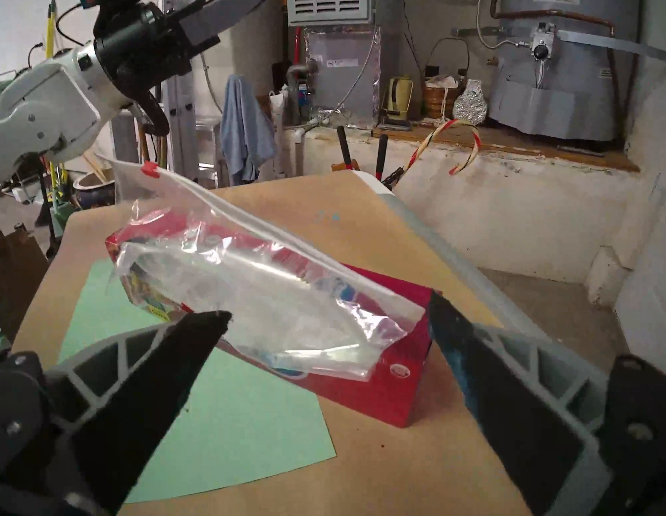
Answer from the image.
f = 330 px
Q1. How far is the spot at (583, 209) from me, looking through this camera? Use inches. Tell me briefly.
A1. The z-distance from the camera to the spot at (583, 209) is 48.5in.

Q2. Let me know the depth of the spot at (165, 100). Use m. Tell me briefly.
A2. The spot at (165, 100) has a depth from the camera of 1.082m.

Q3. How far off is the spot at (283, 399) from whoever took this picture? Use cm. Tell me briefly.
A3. Relative to the camera, the spot at (283, 399) sits at a depth of 23.8cm.

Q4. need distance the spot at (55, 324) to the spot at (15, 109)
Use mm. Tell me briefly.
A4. Measured in 3D, the distance from the spot at (55, 324) to the spot at (15, 109) is 213mm.

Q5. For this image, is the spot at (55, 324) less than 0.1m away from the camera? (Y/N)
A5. N.

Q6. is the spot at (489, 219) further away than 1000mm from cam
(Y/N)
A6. Y.

